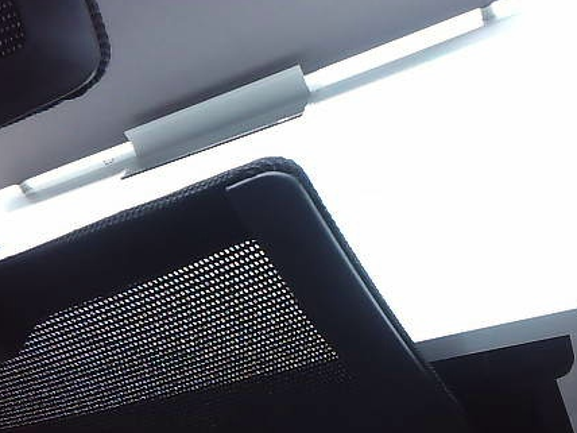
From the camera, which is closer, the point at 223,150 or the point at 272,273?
the point at 272,273

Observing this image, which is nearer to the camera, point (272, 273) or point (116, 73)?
point (272, 273)

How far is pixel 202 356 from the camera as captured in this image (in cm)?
38.3

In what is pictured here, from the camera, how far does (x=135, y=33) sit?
1114 mm

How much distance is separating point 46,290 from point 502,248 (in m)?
0.36

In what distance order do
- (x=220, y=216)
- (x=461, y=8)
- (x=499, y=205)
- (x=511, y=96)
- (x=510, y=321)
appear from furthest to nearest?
1. (x=461, y=8)
2. (x=511, y=96)
3. (x=499, y=205)
4. (x=510, y=321)
5. (x=220, y=216)

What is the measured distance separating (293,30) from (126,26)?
11.55 inches

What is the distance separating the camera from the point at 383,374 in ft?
1.22

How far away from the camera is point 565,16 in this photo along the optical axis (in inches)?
34.02

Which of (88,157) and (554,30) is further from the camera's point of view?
(88,157)

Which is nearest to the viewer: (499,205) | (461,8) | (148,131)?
(499,205)

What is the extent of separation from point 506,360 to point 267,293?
303 millimetres

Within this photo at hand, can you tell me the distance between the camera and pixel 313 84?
1.12 m

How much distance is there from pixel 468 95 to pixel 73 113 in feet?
2.59

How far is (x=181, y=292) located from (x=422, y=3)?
80.8 centimetres

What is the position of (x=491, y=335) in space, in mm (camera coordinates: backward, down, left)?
(-461, 92, -157)

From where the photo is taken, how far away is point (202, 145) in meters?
1.11

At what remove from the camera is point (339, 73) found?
1108 millimetres

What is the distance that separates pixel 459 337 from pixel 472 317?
0.064 feet

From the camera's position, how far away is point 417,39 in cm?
106.4

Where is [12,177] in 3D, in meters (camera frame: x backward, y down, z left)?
(-1.375, -0.082, 0.583)

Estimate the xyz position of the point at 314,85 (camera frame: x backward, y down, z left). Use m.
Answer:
(-1.112, -0.236, -0.048)

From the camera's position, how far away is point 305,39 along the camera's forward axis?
3.501 ft
